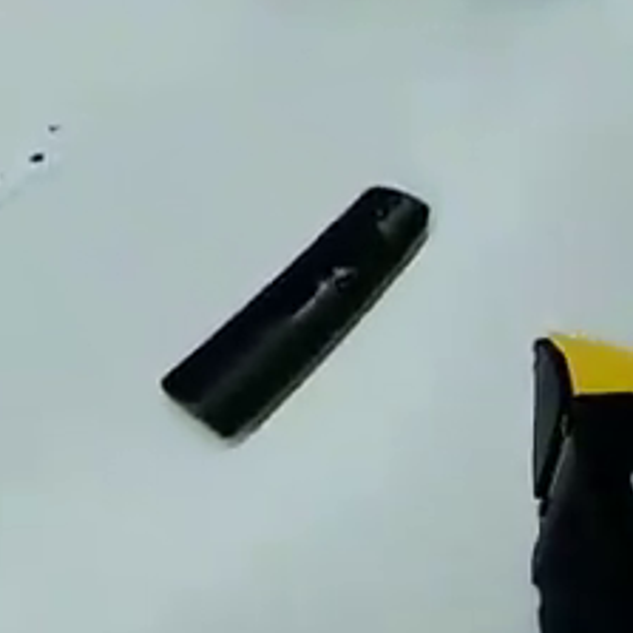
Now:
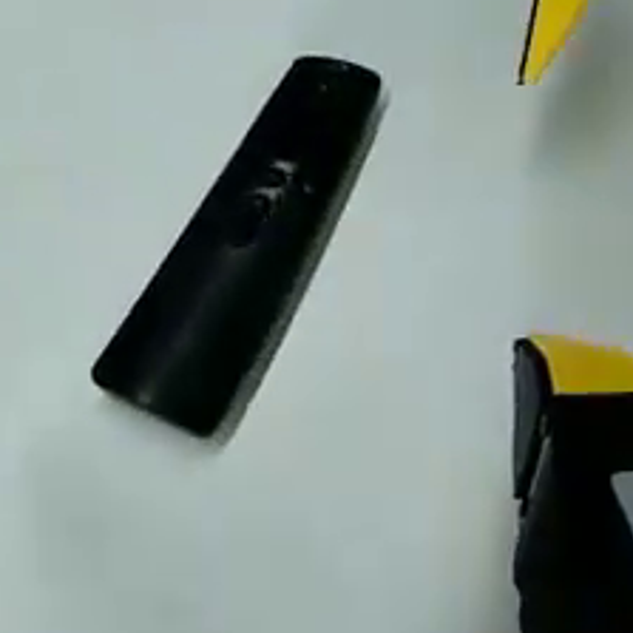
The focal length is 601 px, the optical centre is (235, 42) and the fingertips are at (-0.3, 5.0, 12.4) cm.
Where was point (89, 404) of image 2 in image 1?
[156, 405]
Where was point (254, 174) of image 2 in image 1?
[312, 268]
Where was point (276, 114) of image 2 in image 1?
[343, 227]
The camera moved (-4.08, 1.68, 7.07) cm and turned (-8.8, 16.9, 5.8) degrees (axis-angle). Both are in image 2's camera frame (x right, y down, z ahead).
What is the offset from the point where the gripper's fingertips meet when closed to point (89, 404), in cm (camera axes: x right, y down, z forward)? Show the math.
Match in image 1: (156, 405)
Lens distortion: too large to triangulate
Estimated depth ≈ 14.5 cm
Right of the camera ≈ -4.2 cm
Down from the camera ≈ 10.3 cm
Offset = (right, down, depth) - fingertips = (-4.2, 10.3, 14.5) - (-0.3, 5.0, 12.4) = (-3.9, 5.3, 2.1) cm
If I closed now, would that point be between the fingertips? no
